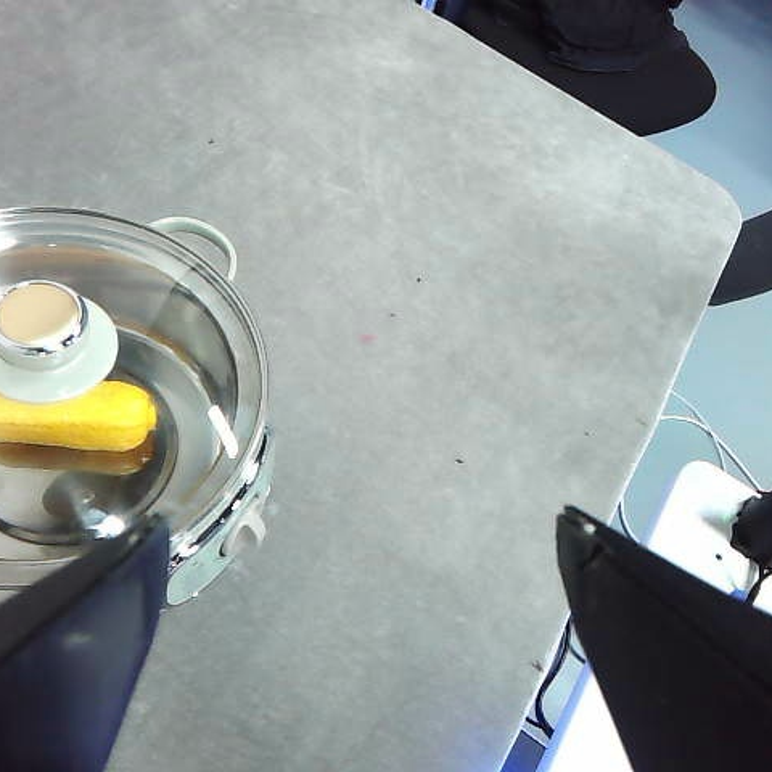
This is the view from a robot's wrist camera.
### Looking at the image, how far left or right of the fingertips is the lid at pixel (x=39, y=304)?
Left by 161 mm.

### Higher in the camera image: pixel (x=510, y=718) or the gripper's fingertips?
The gripper's fingertips.

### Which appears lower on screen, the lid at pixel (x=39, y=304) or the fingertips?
The fingertips.

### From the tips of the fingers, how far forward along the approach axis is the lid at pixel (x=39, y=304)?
Around 240 mm.

